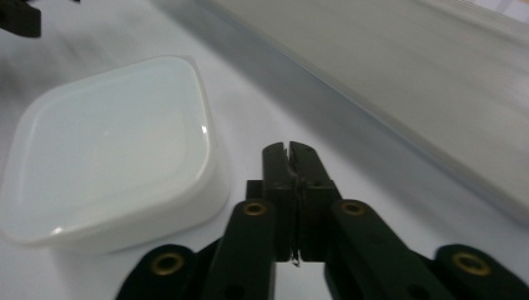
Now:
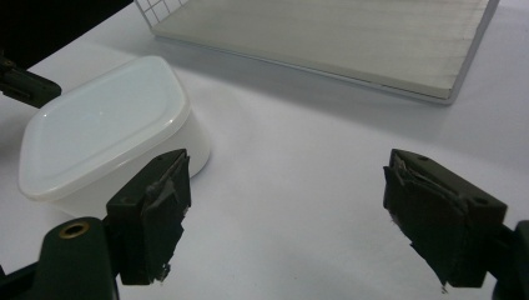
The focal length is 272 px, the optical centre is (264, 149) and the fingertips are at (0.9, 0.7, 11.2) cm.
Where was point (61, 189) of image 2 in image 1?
[54, 238]
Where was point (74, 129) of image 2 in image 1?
[69, 148]
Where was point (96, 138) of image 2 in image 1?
[93, 173]
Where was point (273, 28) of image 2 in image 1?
[336, 33]
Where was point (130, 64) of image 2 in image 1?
[150, 62]
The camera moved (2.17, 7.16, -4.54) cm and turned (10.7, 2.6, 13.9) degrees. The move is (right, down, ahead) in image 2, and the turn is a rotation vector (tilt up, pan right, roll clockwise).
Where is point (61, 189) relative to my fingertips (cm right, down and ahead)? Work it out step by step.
In image 1: (54, 238)
Lens distortion: small
Without the rotation = (54, 238) rotated by (-10.7, -2.6, -13.9) degrees = (48, 362)
Disparity in y = 362 − 189 = 173 px
Pixels from centre = 362 − 149 = 213 px
Depth = (focal length × move down − pixels from centre × move ahead) ÷ disparity = (272 × 7.16 − 213 × (-4.54)) ÷ 173 = (1947.52 − (-967.02)) ÷ 173 = 2914.54 ÷ 173 = 16.8 cm
Right of the camera = (x − centre x) × depth ÷ focal length = (61 − 264) × 16.8 ÷ 272 = -12.5 cm
Down from the camera = (y − centre y) × depth ÷ focal length = (189 − 149) × 16.8 ÷ 272 = 2.5 cm
From the fingertips = (right, down, depth) − fingertips = (-12.5, 2.5, 16.8) − (0.9, 0.7, 11.2) = (-13.4, 1.8, 5.6) cm
If I closed now, would that point be between the fingertips? no
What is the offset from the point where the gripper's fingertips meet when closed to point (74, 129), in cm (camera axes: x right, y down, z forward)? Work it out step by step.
In image 1: (69, 148)
Lens distortion: small
Without the rotation = (69, 148) rotated by (-10.7, -2.6, -13.9) degrees = (55, 252)
Disparity in y = 252 − 129 = 123 px
Pixels from centre = 252 − 149 = 103 px
Depth = (focal length × move down − pixels from centre × move ahead) ÷ disparity = (272 × 7.16 − 103 × (-4.54)) ÷ 123 = (1947.52 − (-467.62)) ÷ 123 = 2415.14 ÷ 123 = 19.6 cm
Right of the camera = (x − centre x) × depth ÷ focal length = (74 − 264) × 19.6 ÷ 272 = -13.7 cm
Down from the camera = (y − centre y) × depth ÷ focal length = (129 − 149) × 19.6 ÷ 272 = -1.4 cm
From the fingertips = (right, down, depth) − fingertips = (-13.7, -1.4, 19.6) − (0.9, 0.7, 11.2) = (-14.6, -2.1, 8.4) cm
If I closed now, would that point be between the fingertips? no
